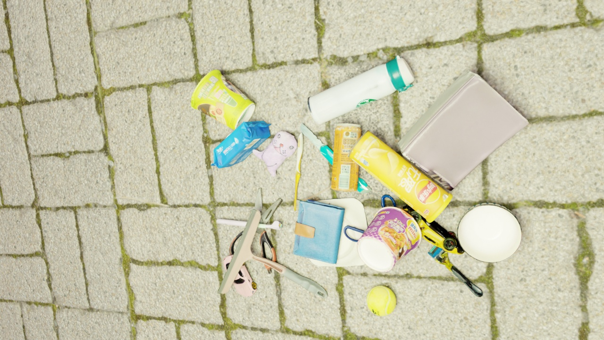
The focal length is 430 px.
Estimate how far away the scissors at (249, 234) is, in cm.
109.5
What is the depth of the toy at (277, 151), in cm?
102.7
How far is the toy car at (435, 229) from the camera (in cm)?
90.1
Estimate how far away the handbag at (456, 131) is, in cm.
84.2
